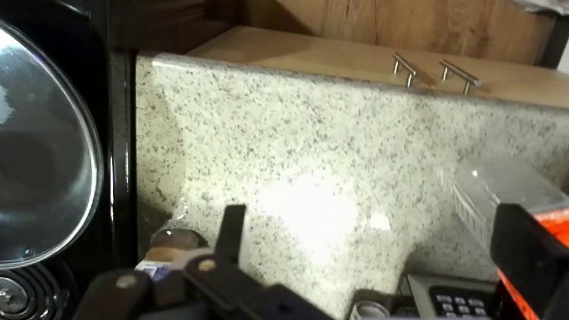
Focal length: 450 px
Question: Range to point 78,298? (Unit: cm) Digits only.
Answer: 55.8

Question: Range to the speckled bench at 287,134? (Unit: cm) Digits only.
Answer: 55.9

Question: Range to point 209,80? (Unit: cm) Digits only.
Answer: 53.4

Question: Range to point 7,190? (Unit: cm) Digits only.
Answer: 47.7

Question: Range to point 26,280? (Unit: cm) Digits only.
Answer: 54.7

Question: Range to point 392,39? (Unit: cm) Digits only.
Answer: 137.4

